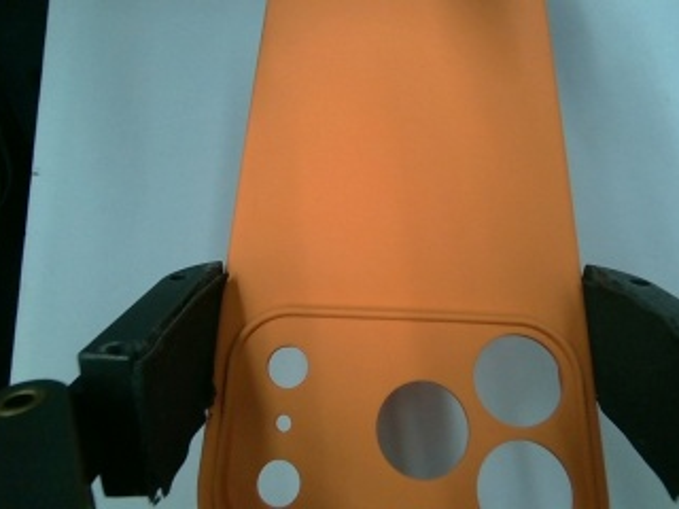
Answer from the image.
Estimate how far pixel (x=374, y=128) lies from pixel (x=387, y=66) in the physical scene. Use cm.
1.6cm.

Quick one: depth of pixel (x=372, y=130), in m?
0.095m.

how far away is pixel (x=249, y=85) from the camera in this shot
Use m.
0.197m.

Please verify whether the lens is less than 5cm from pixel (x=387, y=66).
Nope.

